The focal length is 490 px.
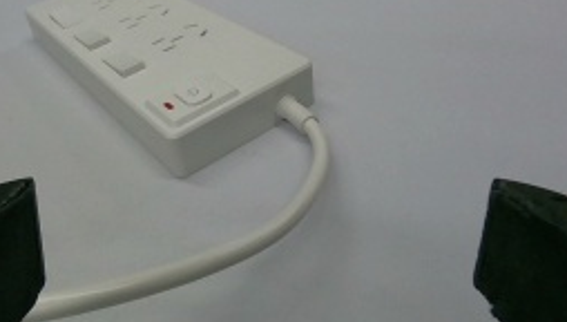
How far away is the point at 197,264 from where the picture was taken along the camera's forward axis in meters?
0.13

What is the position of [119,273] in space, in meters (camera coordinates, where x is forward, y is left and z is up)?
(0.184, 0.064, -0.044)

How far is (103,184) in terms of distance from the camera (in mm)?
223

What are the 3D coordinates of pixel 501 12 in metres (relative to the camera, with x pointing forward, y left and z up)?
(0.320, -0.132, 0.091)

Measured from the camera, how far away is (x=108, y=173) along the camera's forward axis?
22.9 cm

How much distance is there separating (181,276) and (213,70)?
0.463ft

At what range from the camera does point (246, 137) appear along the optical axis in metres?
0.24

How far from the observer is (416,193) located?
0.21 meters

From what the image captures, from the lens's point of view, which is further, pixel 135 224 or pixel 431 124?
pixel 431 124

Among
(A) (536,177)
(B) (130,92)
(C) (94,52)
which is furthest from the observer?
(C) (94,52)

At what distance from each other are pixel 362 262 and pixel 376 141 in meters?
0.07

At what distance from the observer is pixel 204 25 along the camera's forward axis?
28.4 centimetres

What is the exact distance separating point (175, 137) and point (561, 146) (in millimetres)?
166

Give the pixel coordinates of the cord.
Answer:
(233, 242)

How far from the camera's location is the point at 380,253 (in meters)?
0.19

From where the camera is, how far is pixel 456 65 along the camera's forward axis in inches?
10.97

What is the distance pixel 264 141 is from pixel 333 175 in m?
0.04

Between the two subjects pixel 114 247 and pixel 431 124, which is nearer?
pixel 114 247
